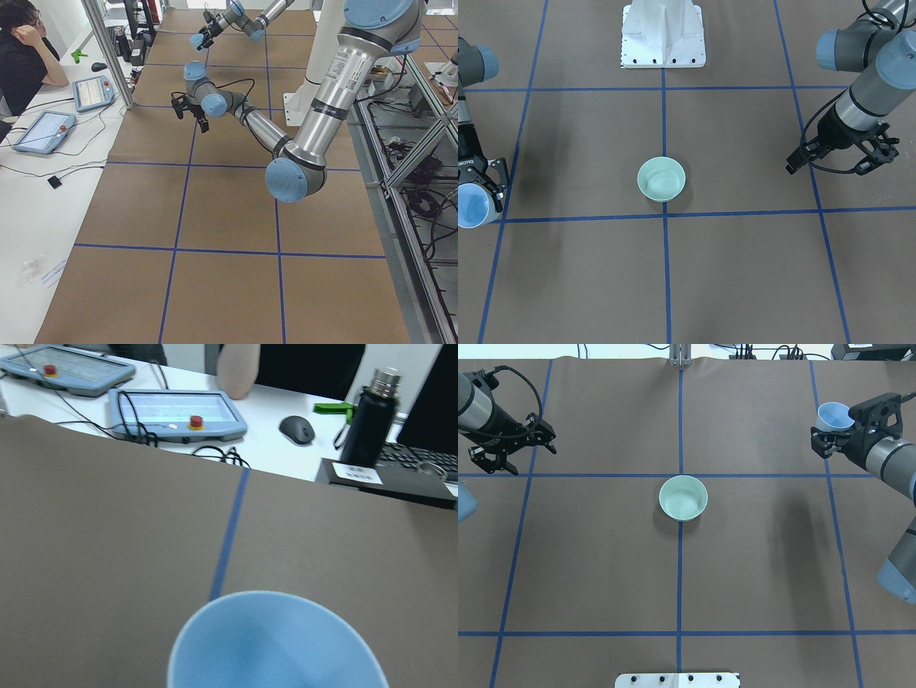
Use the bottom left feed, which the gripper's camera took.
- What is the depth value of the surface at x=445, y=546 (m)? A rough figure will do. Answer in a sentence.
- In this image, the depth of the surface at x=445, y=546 is roughly 0.48 m.
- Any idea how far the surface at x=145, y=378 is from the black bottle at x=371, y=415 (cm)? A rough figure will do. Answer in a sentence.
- A straight line from the surface at x=145, y=378 to the black bottle at x=371, y=415 would be 68 cm long.
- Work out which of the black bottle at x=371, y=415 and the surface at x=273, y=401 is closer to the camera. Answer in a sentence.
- Of the black bottle at x=371, y=415 and the surface at x=273, y=401, the lower depth value goes to the black bottle at x=371, y=415.
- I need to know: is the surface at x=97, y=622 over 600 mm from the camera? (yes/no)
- No
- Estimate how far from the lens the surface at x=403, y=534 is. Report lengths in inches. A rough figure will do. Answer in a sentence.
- In this image, the depth of the surface at x=403, y=534 is roughly 19 in.
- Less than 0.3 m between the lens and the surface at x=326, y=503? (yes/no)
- No
